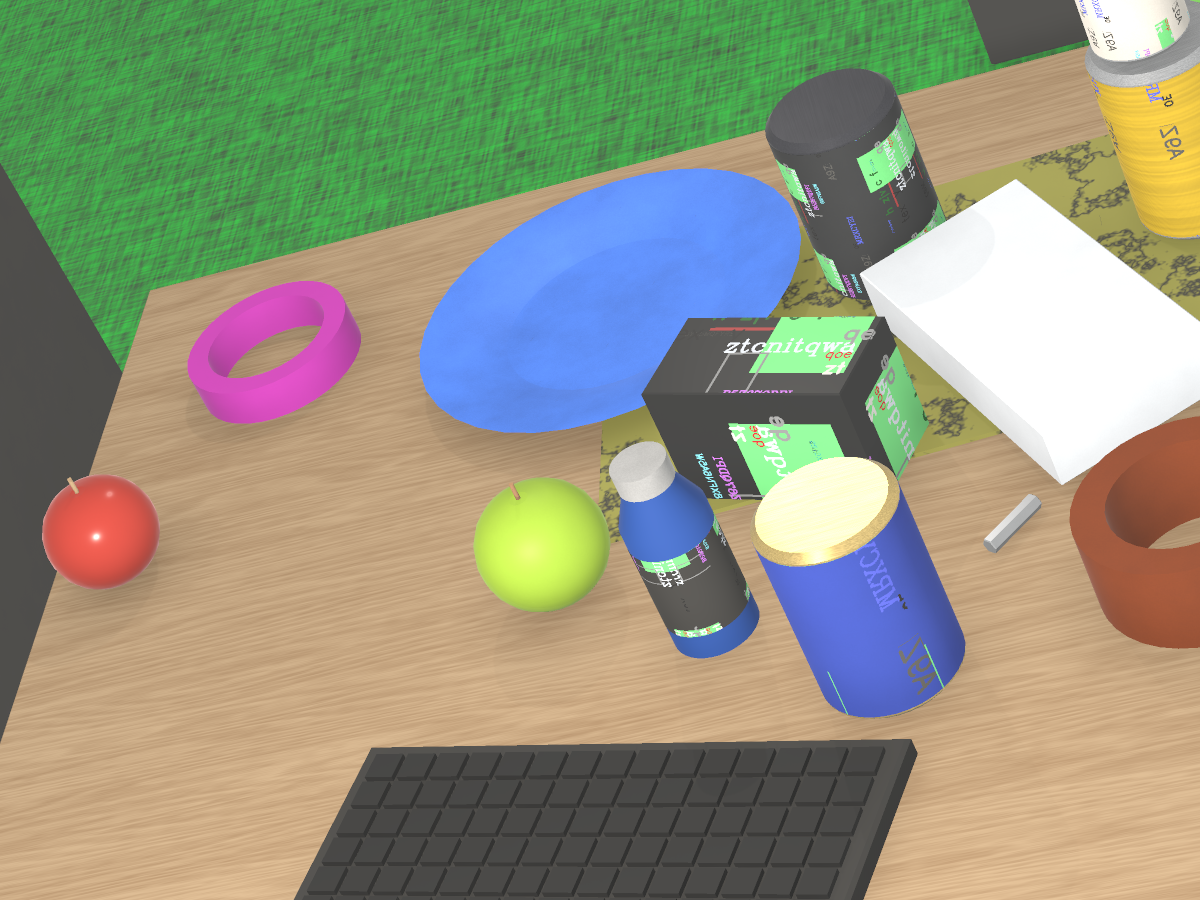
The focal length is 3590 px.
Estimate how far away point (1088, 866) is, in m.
1.60
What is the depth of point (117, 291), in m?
3.76
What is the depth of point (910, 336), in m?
1.92
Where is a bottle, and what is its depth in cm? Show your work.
Location: (681, 554)
Edge pixels: (629, 446), (728, 650)
Size in the image = sqrt((728 - 629)**2 + (650 - 446)**2) = 227 px
Real size ~ 11.9 cm
Distance from the camera = focal length * real size / size in the image = 3590 * 11.9 / 227 = 188.2 cm
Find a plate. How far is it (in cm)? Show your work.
Location: (603, 297)
Edge pixels: (447, 412), (764, 183)
Size in the image = sqrt((764 - 447)**2 + (412 - 183)**2) = 391 px
Real size ~ 23.3 cm
Distance from the camera = focal length * real size / size in the image = 3590 * 23.3 / 391 = 213.9 cm
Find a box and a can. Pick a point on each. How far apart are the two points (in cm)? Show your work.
Box: at (1040, 329), depth ~ 184.7 cm
Can: at (852, 172), depth ~ 192.5 cm
Gap across the image ~ 12.6 cm
Depth gap = 192.5 - 184.7 = 7.8 cm
Total distance = sqrt(gap across the image**2 + depth gap**2) = sqrt(12.6**2 + 7.8**2) = 14.8 cm
